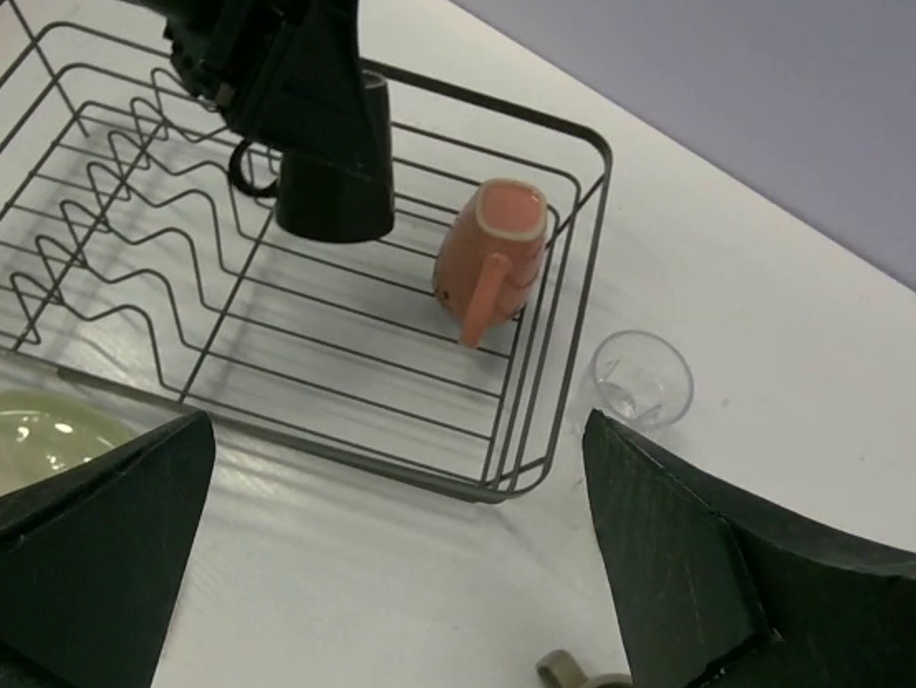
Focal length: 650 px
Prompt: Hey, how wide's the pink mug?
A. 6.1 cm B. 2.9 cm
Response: A. 6.1 cm

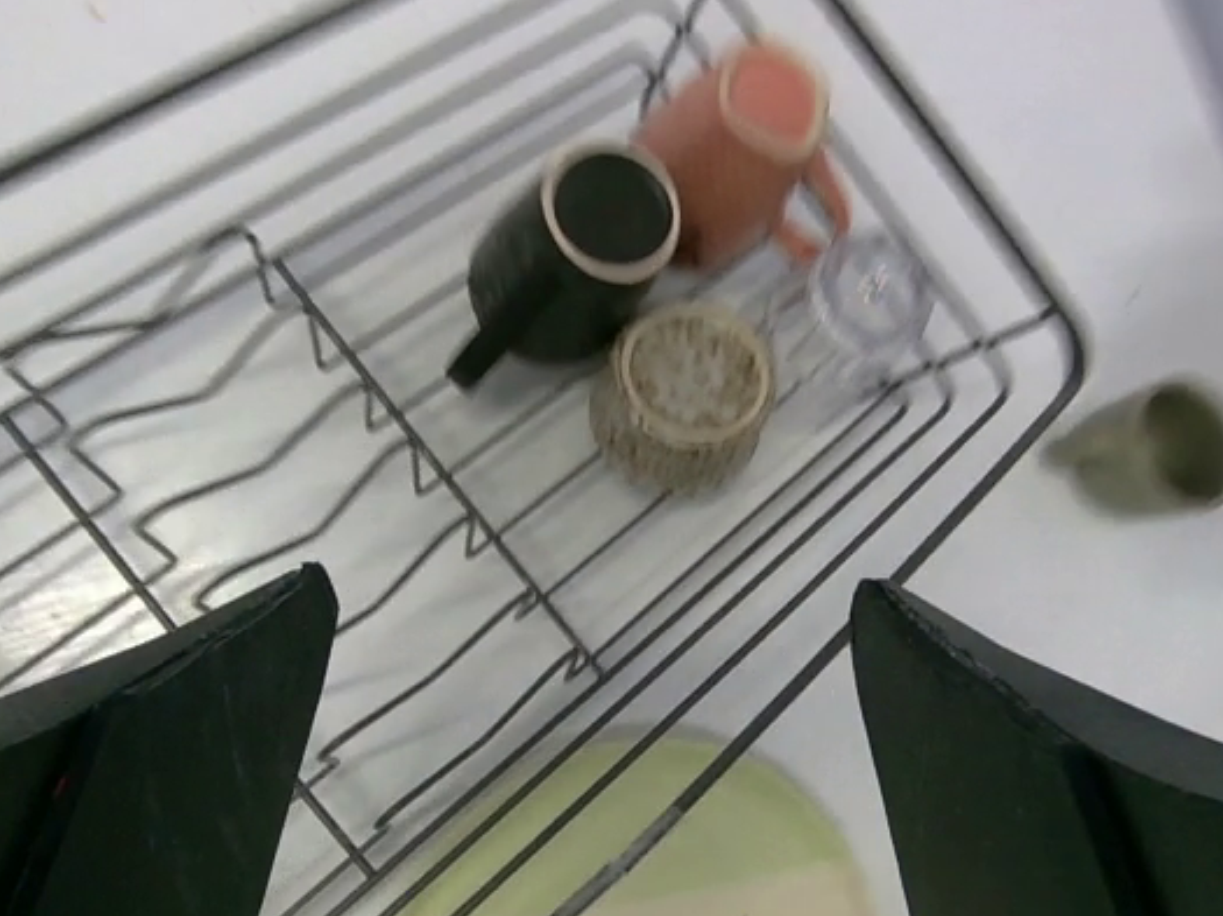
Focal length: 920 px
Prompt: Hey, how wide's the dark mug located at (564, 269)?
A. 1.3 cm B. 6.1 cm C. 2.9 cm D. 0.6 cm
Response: B. 6.1 cm

